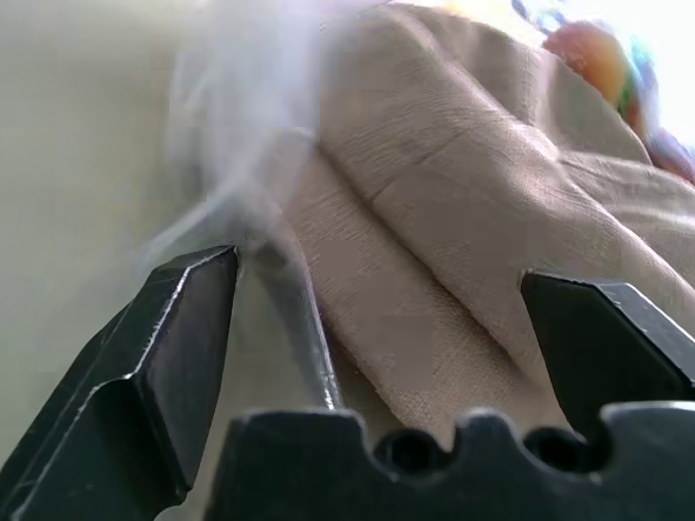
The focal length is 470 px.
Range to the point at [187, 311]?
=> 7.1 cm or so.
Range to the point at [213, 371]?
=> 8.4 cm or so.
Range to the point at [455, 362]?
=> 11.3 cm or so.
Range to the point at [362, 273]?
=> 11.6 cm or so.
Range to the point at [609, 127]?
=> 20.0 cm or so.
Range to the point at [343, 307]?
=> 11.1 cm or so.
